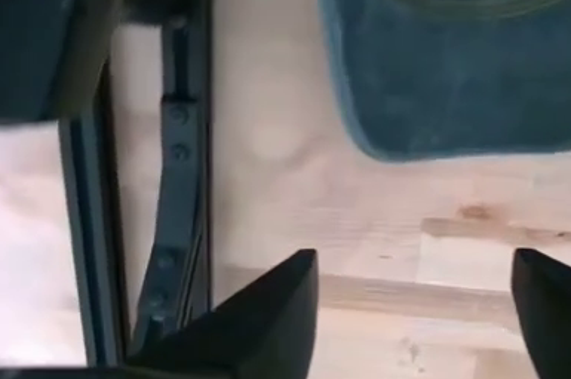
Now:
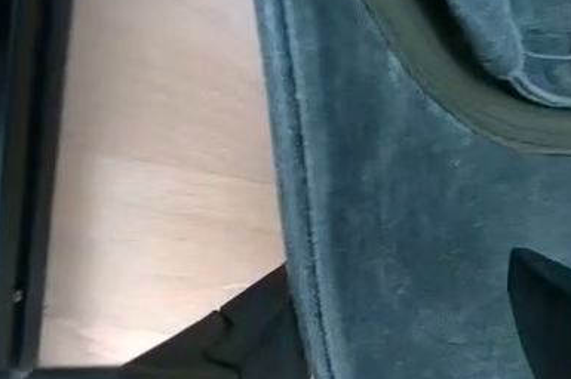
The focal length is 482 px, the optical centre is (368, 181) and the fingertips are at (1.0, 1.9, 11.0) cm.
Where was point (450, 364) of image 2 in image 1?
[408, 128]
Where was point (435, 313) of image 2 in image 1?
[402, 96]
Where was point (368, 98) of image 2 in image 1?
out of view
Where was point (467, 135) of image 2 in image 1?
[413, 8]
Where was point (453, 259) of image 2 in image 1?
[405, 72]
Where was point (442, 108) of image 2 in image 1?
out of view
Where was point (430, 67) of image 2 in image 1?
out of view
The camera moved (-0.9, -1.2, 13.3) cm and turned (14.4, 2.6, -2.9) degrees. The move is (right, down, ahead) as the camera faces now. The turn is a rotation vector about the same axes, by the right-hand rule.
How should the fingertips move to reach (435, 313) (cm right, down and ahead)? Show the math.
Match in image 1: (402, 96)
Lens distortion: small
Without the rotation = (402, 96) rotated by (-14.4, -2.6, 2.9) degrees = (381, 219)
Parallax in y = 219 - 313 = -94 px
Pixels from centre = 219 - 181 = 38 px
Depth = (focal length * move down - pixels from centre * move ahead) / parallax = (482 * (-1.2) - 38 * 13.3) / (-94) = (-578.4 - 505.4) / (-94) = -1083.8 / (-94) = 11.5 cm
Right of the camera = (x - centre x) * depth / focal length = (435 - 368) * 11.5 / 482 = 1.6 cm
Down from the camera = (y - centre y) * depth / focal length = (313 - 181) * 11.5 / 482 = 3.1 cm
Offset = (right, down, depth) - fingertips = (1.6, 3.1, 11.5) - (1.0, 1.9, 11.0) = (0.6, 1.2, 0.5) cm
Between the fingers? maybe
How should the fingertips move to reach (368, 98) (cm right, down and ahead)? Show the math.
Match in image 1: out of view, so can't triangulate
Depth by eye ~ 9.7 cm
Right of the camera = (x - centre x) * depth / focal length = (368 - 368) * 9.7 / 482 = 0.0 cm
Down from the camera = (y - centre y) * depth / focal length = (98 - 181) * 9.7 / 482 = -1.7 cm
Offset = (right, down, depth) - fingertips = (0.0, -1.7, 9.7) - (1.0, 1.9, 11.0) = (-1.0, -3.6, -1.3) cm
Between the fingers? no
